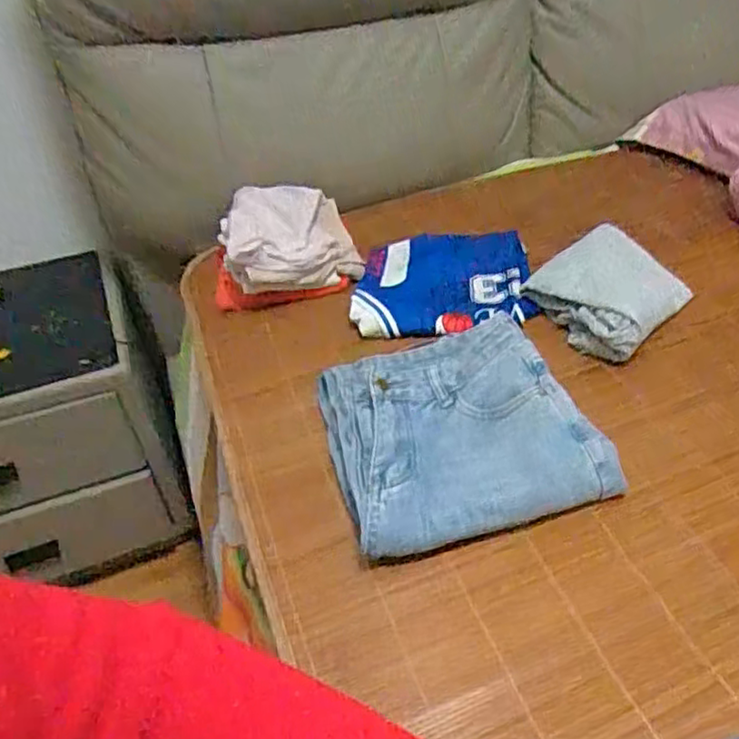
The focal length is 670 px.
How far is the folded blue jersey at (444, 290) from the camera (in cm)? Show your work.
Edge pixels: (350, 297), (531, 271)
True span ≈ 24.9 cm
Span in the image = √((531 - 350)² + (297 - 271)²) = 183 px
Distance = focal length · true span / span in the image = 670 · 24.9 / 183 = 91.2 cm
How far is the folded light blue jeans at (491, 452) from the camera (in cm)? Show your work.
Edge pixels: (350, 520), (610, 440)
True span ≈ 27.7 cm
Span in the image = √((610 - 350)² + (520 - 440)²) = 272 px
Distance = focal length · true span / span in the image = 670 · 27.7 / 272 = 68.2 cm
